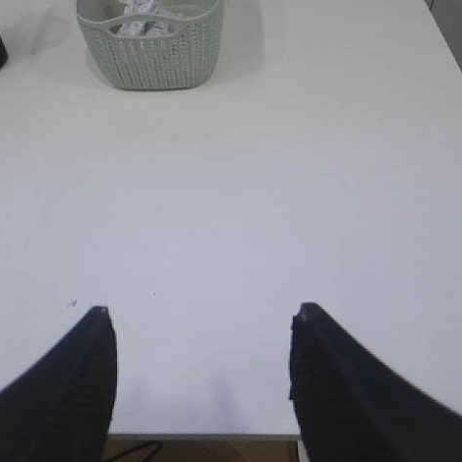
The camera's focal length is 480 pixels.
[request] To line the hand up with the basket at <179, 59>, how far left or right, and how far up or down?
[reply] 1.4cm left and 1.3cm up.
[request] What is the projected distance from the fingertips to the basket at <179, 59> along the approach direction?
[reply] About 43.7cm.
